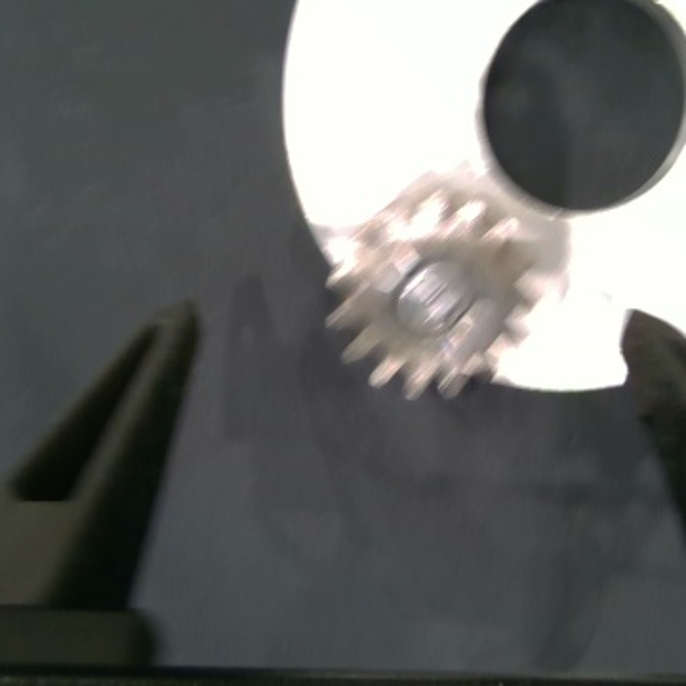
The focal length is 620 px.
Q: the gear near (427, 275) broader than 6.2 cm
A: No.
Q: How far is the gear near (427, 275) from where the picture was taken?
A: Around 12 cm.
